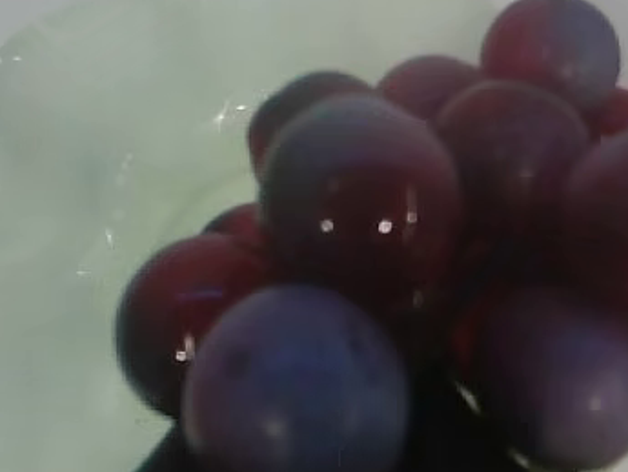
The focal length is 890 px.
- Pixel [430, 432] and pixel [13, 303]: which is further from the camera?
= pixel [13, 303]
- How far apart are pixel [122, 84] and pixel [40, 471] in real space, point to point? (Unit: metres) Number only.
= 0.121
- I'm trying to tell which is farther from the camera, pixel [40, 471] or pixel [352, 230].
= pixel [40, 471]
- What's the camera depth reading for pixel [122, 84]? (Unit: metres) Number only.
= 0.290
